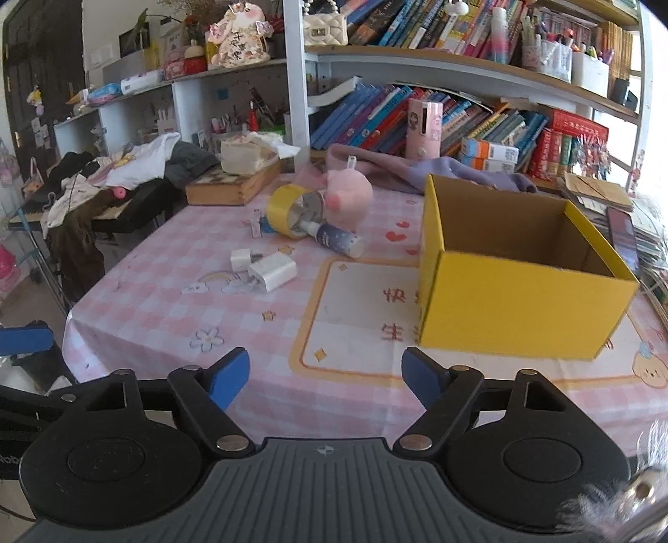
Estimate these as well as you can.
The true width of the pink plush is 0.068 m.
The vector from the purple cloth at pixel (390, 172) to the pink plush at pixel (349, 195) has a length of 0.272 m.
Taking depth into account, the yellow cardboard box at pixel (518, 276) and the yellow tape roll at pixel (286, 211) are 0.320 m apart.
